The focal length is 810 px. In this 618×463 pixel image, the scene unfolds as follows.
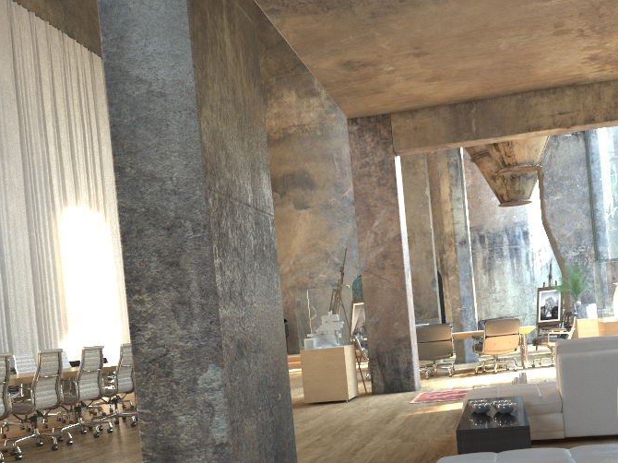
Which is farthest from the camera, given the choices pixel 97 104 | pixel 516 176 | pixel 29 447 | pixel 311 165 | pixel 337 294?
pixel 337 294

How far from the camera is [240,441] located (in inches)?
147

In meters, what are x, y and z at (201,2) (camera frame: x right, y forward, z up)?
(-0.50, 4.04, 1.07)

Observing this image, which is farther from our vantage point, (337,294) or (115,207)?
(337,294)

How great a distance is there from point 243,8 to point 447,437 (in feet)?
11.7

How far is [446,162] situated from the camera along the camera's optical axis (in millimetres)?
17296

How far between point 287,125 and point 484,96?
15.3 metres

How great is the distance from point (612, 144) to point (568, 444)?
54400 millimetres

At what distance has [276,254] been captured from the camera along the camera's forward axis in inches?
188

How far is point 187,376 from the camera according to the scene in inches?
145

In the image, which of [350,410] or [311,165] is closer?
[350,410]

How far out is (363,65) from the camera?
9.35m

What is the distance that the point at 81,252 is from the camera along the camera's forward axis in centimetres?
1975

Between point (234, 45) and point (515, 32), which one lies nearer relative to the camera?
point (234, 45)

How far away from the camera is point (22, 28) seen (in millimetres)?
18712

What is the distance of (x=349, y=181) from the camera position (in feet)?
84.9

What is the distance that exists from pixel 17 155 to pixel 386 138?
31.4ft

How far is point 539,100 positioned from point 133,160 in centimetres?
826

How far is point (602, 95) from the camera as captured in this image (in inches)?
426

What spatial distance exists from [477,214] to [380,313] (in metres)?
13.8

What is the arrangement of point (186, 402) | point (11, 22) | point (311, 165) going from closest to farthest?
point (186, 402) < point (11, 22) < point (311, 165)

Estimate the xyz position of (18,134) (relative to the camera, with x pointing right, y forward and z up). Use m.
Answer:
(-6.15, 17.88, 2.02)

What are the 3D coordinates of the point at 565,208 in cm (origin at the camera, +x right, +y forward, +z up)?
(536, 1700, 46)
